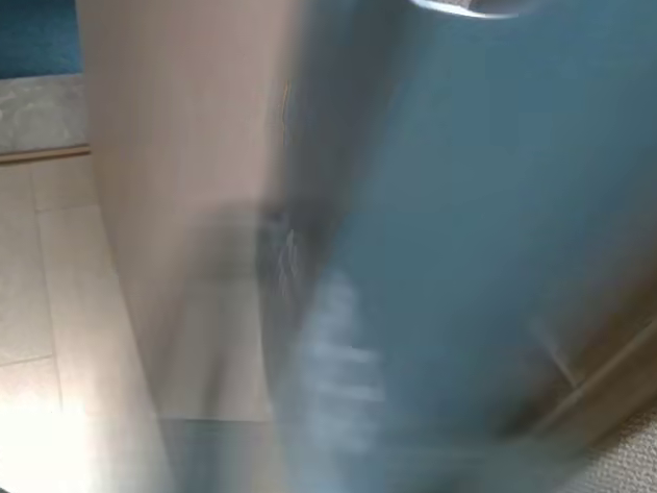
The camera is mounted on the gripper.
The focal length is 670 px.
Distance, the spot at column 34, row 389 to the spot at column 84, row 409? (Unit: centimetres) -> ~8.3 centimeters
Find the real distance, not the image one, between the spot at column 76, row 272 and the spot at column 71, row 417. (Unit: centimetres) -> ~25.7 centimeters
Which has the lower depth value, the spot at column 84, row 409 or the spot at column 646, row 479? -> the spot at column 646, row 479
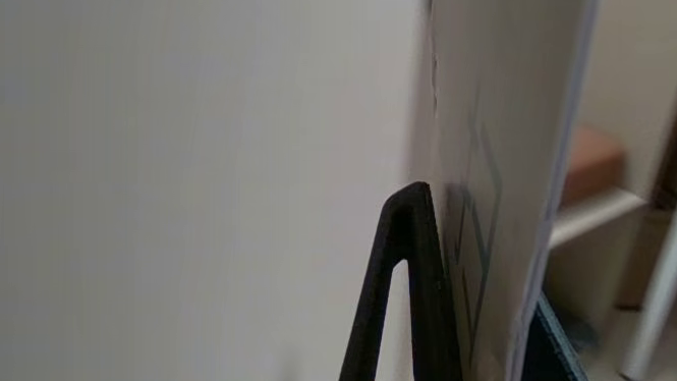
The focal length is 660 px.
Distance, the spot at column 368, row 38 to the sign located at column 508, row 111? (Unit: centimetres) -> ~45.0 centimeters
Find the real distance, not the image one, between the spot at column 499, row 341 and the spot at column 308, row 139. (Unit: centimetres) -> ~44.8 centimeters
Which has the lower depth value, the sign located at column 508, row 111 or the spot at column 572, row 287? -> the sign located at column 508, row 111
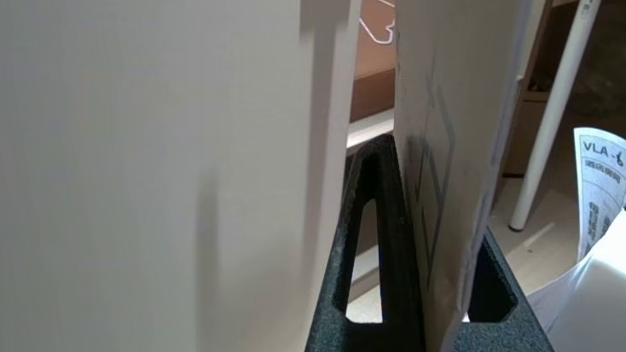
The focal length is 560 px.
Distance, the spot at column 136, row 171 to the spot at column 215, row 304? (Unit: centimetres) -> ~25.4 centimeters
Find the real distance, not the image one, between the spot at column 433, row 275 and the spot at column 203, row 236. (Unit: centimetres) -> ~59.9 centimeters
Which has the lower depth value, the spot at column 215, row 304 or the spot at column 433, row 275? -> the spot at column 433, row 275
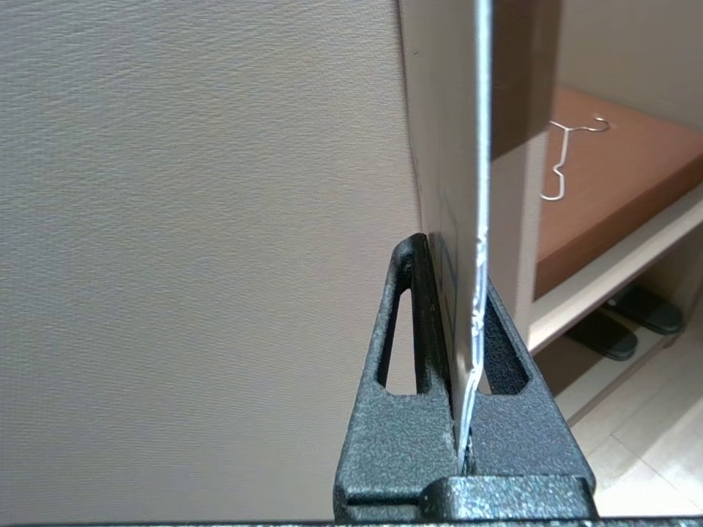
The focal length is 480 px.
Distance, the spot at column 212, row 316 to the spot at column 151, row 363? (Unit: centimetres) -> ~3.0 centimeters
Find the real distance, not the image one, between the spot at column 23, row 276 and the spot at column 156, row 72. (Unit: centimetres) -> ~7.5 centimeters
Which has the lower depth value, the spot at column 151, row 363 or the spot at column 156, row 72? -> the spot at column 156, row 72
